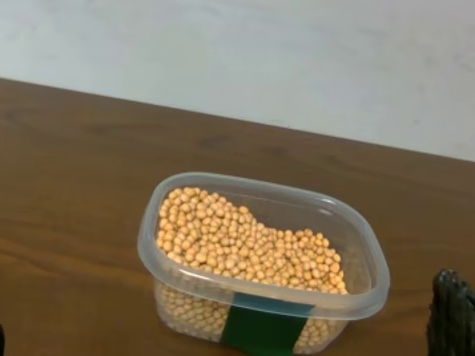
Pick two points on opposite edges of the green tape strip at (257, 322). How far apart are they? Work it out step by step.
Real size: about 4.7 cm
Opposite edges: (228, 313), (298, 336)
Size in pixels = sqrt((298 - 228)^2 + (336 - 313)^2) = 74 px
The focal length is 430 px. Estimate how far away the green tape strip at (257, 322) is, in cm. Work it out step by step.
Depth = focal length * real size / size in pixels = 430 * 4.7 / 74 = 27.3 cm
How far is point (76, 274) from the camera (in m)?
0.322
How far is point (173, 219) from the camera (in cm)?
28.3
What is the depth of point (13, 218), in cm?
36.4
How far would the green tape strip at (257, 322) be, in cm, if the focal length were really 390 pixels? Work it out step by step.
Depth = focal length * real size / size in pixels = 390 * 4.7 / 74 = 24.8 cm
